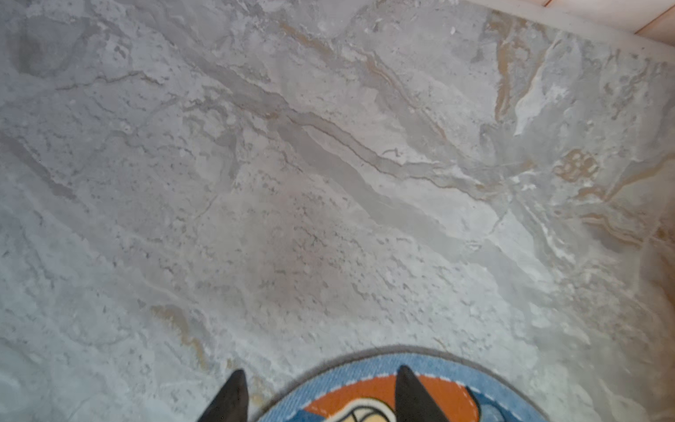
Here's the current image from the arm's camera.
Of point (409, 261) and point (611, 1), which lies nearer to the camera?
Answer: point (409, 261)
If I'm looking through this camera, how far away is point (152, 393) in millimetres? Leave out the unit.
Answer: 118
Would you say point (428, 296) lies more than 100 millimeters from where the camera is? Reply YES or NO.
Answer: YES.
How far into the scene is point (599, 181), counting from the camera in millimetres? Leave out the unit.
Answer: 162
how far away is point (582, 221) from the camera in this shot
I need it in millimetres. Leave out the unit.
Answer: 157
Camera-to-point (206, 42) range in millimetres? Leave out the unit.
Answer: 143
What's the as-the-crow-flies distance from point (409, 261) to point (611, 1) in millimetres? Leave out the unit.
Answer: 197
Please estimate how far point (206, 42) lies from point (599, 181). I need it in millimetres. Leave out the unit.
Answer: 211
